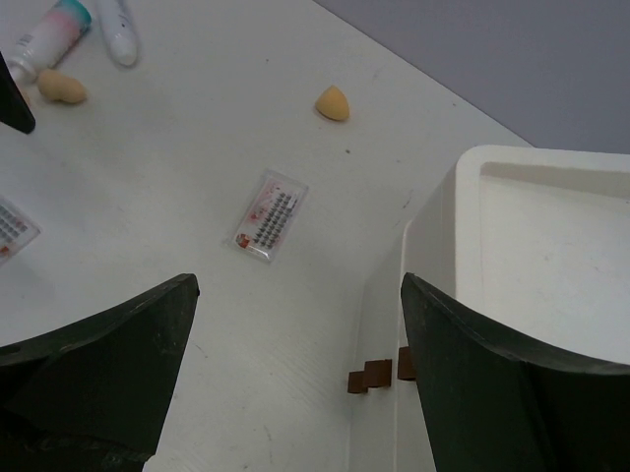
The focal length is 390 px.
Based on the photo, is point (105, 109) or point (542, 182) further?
point (105, 109)

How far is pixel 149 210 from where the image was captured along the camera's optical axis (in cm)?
47.9

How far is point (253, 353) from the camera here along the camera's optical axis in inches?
16.63

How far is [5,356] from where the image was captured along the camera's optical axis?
0.07 m

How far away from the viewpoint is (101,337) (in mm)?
85

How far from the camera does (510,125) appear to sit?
601 millimetres

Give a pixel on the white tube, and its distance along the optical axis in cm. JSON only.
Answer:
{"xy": [119, 29], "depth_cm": 54.7}

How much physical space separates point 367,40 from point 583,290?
22.37 inches

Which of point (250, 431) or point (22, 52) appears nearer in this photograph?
point (250, 431)

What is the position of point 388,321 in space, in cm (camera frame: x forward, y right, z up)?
(32.9, 6.2, -6.8)

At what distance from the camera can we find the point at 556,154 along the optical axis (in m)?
0.25

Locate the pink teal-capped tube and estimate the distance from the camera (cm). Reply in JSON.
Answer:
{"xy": [46, 37], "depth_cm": 52.8}

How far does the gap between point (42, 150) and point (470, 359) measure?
58.4cm

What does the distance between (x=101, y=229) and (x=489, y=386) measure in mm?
486

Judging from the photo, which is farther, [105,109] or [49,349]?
[105,109]

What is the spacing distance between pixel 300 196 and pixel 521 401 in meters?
0.46

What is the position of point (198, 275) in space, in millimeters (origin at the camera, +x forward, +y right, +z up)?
(452, -137, -40)

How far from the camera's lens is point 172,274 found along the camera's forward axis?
1.473 ft

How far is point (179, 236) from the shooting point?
0.47 m
